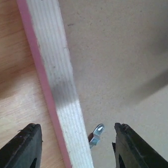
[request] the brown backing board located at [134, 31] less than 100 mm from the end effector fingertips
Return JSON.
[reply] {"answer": true}
